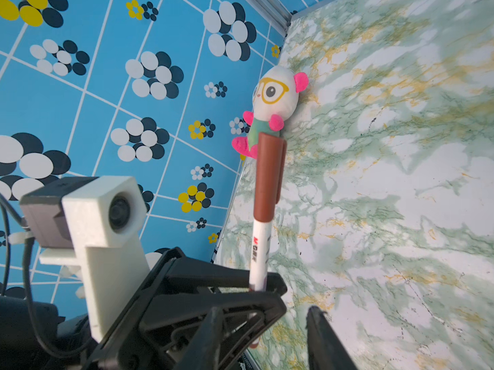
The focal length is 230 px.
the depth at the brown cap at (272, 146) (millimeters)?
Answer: 100 mm.
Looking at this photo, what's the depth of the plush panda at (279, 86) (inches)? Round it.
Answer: 18 in.
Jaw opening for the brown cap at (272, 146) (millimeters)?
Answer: 12 mm.
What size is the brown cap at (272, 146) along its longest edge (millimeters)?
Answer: 41 mm.
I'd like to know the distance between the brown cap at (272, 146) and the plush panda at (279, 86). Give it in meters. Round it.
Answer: 0.40 m.
